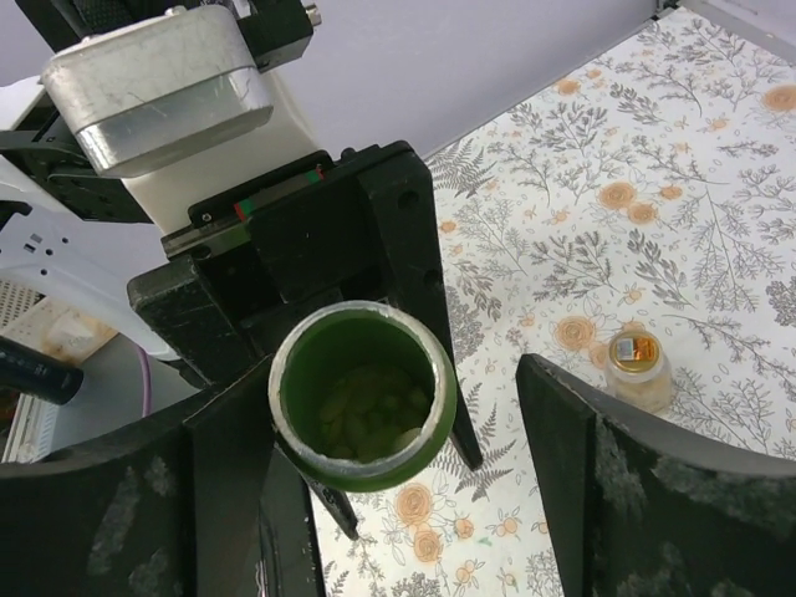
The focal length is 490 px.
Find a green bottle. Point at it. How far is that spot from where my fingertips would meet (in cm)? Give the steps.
Where the fingertips would meet: pixel (397, 367), depth ~ 14.9 cm
Green bottle: pixel (363, 379), depth ~ 15.4 cm
Ahead = object depth - fingertip depth = 15.4 - 14.9 = 0.5 cm
Right of the fingertips ~ -1.1 cm
Down from the fingertips ~ 0.5 cm
Total distance = sqrt(ahead**2 + right**2 + down**2) = sqrt(0.5**2 + (-1.1)**2 + 0.5**2) = 1.3 cm
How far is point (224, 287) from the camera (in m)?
0.182
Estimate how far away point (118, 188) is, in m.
0.228
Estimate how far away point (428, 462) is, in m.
0.113
